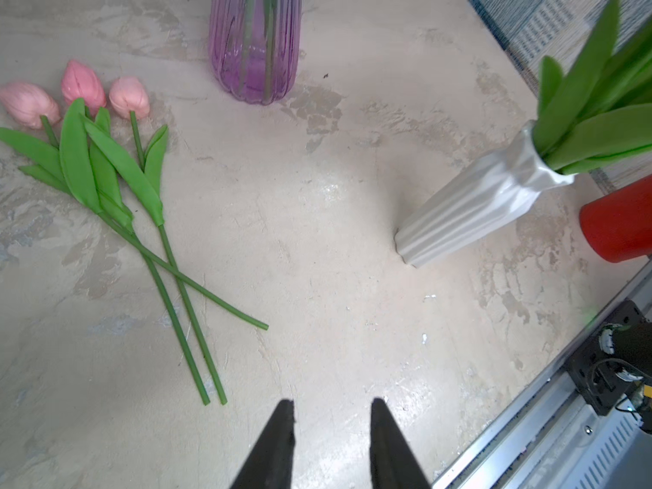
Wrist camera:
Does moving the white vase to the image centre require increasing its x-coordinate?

No

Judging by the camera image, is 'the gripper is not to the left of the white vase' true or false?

False

